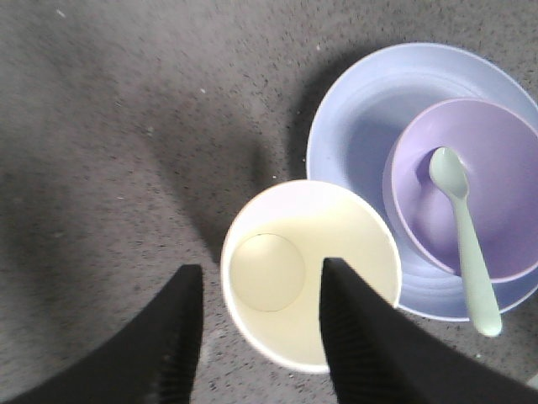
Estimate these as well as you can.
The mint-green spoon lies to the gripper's right.
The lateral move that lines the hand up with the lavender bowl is 19 centimeters to the right.
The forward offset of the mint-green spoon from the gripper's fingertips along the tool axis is 21 centimeters.
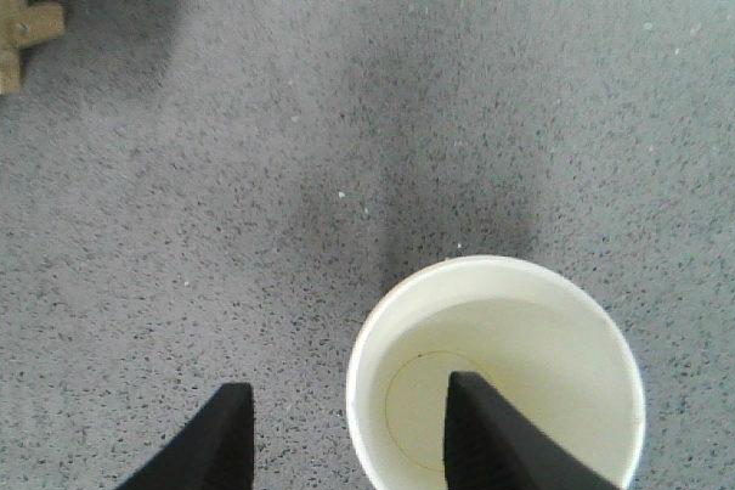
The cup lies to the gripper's right.
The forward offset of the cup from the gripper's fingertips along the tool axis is 9 centimeters.
